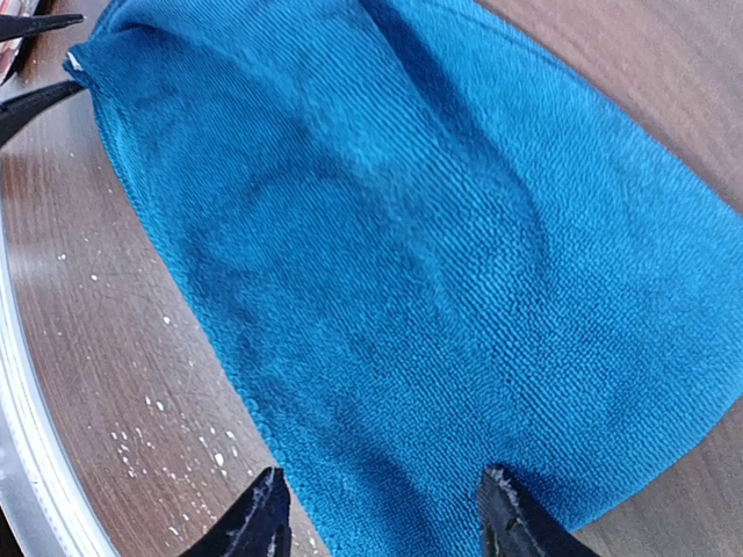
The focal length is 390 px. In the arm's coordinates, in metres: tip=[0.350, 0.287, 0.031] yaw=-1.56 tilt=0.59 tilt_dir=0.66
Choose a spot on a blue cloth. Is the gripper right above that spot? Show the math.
Blue cloth: at (445, 269)
Going straight down, the gripper lands at: (393, 475)
Gap right in the picture: about 0.016 m
Gap up in the picture: about 0.056 m
Picture right, in the arm's axes = (cos(yaw), sin(yaw)) = (cos(-1.56), sin(-1.56)) = (0.011, -1.000)
Picture up, in the arm's axes = (-sin(yaw), cos(yaw)) = (1.000, 0.011)
Move = gap right * picture right + gap up * picture up = 0.016 * (0.011, -1.000) + 0.056 * (1.000, 0.011) = (0.056, -0.015) m
Goal = tip + move = (0.350, 0.287) + (0.056, -0.015) = (0.406, 0.272) m
Distance to move = sqrt(0.056^2 + (-0.015)^2) = 0.058 m
Lined up (within 0.02 m)? 0.058 >= 0.02, so no
